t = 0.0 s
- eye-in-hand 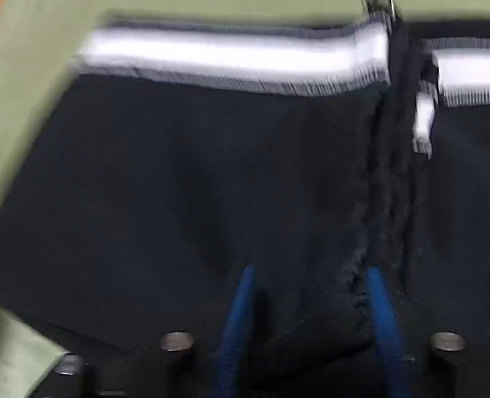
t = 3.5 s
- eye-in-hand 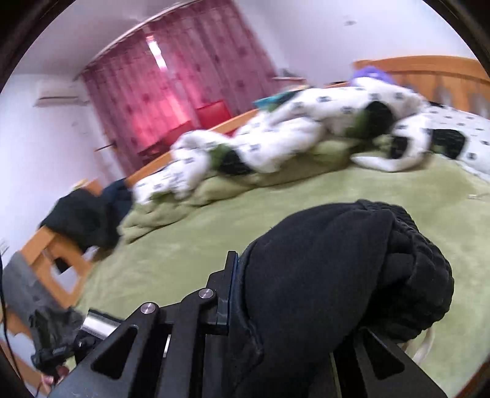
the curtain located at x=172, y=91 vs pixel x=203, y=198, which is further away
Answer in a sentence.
Between the curtain located at x=172, y=91 and pixel x=203, y=198, the one lying at greater depth is the curtain located at x=172, y=91.
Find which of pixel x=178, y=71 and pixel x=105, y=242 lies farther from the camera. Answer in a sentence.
Looking at pixel x=178, y=71 and pixel x=105, y=242, the one further back is pixel x=178, y=71.
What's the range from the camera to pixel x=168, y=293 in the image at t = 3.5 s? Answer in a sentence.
Pixel x=168, y=293 in the image at t = 3.5 s appears at a camera distance of 434mm.
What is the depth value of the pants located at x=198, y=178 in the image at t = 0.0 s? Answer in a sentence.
From the lens, the pants located at x=198, y=178 in the image at t = 0.0 s is about 200mm away.
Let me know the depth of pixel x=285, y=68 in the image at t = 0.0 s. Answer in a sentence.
The camera is separated from pixel x=285, y=68 in the image at t = 0.0 s by 218mm.
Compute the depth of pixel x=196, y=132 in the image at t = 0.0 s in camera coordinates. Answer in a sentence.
Pixel x=196, y=132 in the image at t = 0.0 s sits 215mm from the camera.
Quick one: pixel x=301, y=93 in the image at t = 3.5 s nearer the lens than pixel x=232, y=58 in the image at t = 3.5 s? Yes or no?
yes
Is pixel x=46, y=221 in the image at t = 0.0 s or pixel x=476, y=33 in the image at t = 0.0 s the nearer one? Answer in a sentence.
Of pixel x=46, y=221 in the image at t = 0.0 s and pixel x=476, y=33 in the image at t = 0.0 s, the shallower in depth is pixel x=476, y=33 in the image at t = 0.0 s.
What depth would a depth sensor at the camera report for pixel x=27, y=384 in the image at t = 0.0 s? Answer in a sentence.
Along the camera's viewing axis, pixel x=27, y=384 in the image at t = 0.0 s is 188mm out.
